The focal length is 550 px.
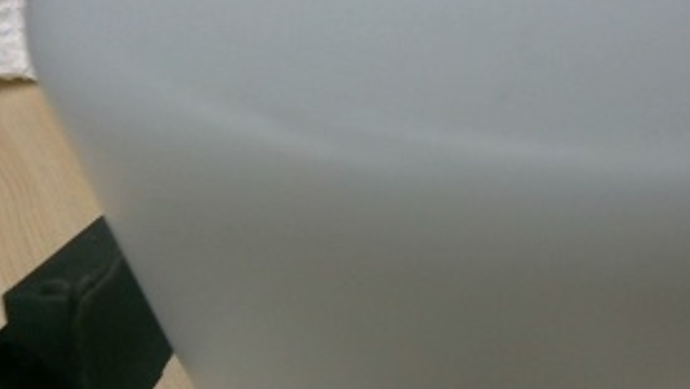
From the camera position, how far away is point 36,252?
0.185 meters

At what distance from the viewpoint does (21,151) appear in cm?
22.2

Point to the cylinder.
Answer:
(490, 156)

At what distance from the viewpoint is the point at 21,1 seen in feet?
0.949

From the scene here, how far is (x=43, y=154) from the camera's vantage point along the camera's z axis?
22.1 cm

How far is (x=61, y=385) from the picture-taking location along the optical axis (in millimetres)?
67

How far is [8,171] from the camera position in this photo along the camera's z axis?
8.42 inches
